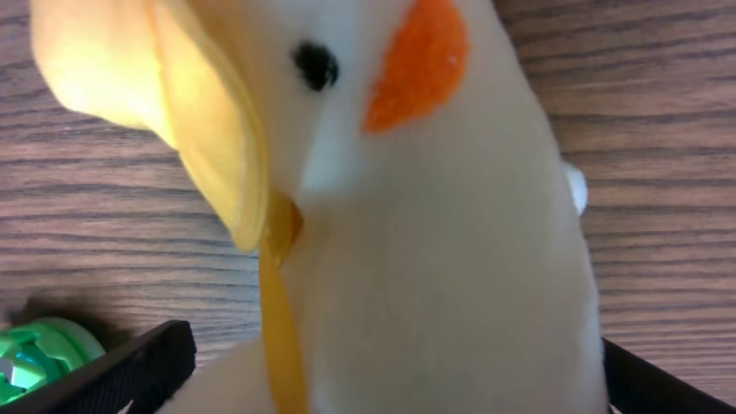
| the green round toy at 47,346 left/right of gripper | left |
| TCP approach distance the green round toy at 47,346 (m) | 0.015 |
